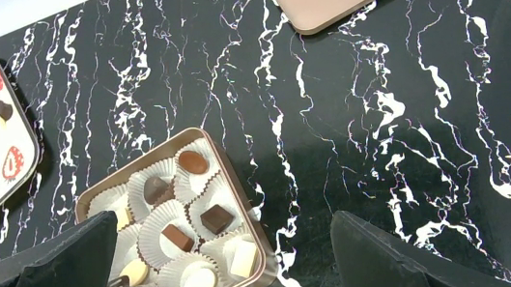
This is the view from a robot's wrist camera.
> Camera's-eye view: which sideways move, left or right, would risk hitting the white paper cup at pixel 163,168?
left
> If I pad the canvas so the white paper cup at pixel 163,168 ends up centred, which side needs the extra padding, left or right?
left
